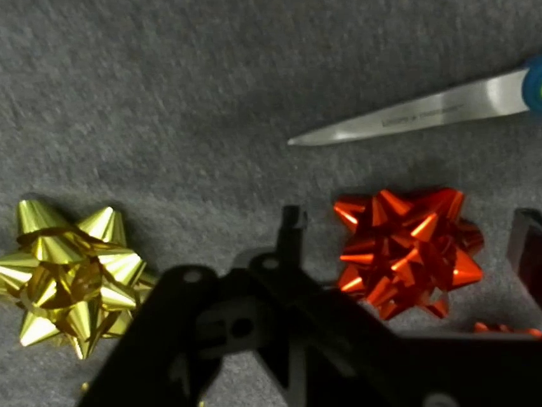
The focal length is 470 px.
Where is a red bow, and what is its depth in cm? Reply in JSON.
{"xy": [410, 254], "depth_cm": 17.5}
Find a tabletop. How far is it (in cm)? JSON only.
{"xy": [176, 108], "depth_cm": 16.9}
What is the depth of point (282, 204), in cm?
19.4
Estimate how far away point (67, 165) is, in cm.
18.0
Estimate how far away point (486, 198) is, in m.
0.20
